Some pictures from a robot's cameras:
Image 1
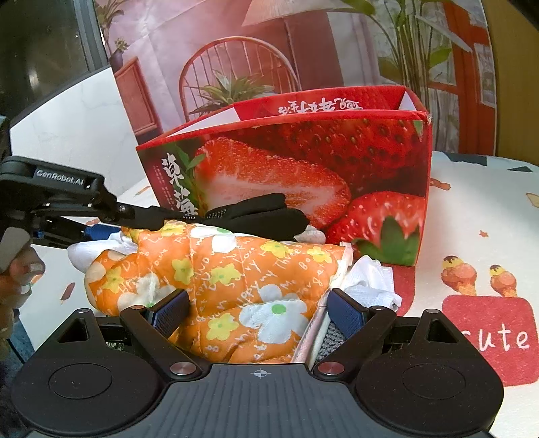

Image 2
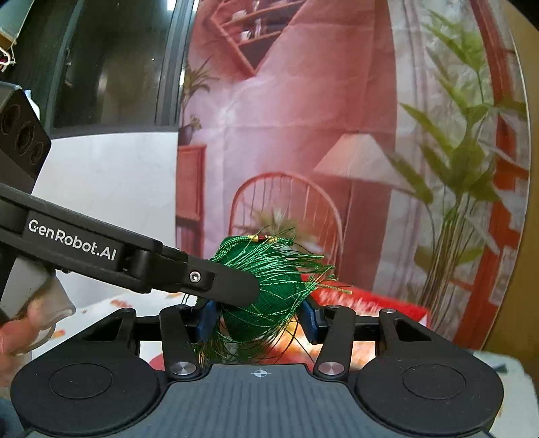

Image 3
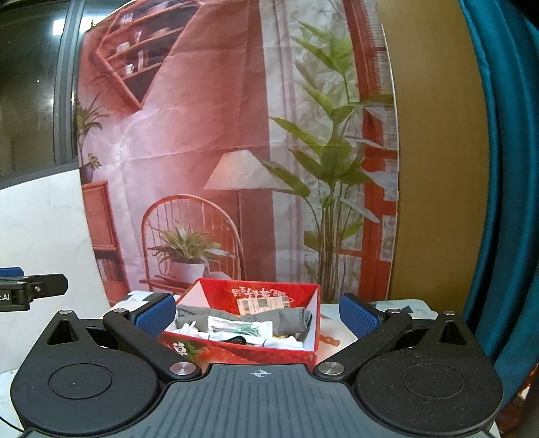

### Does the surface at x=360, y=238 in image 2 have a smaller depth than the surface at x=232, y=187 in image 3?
Yep

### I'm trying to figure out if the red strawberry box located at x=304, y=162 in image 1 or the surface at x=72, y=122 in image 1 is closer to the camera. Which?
The red strawberry box located at x=304, y=162 in image 1

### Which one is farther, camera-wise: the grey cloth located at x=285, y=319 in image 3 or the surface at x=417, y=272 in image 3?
The surface at x=417, y=272 in image 3

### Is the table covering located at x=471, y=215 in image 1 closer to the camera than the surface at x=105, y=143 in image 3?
Yep

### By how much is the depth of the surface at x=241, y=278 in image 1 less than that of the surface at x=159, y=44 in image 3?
0.522 meters

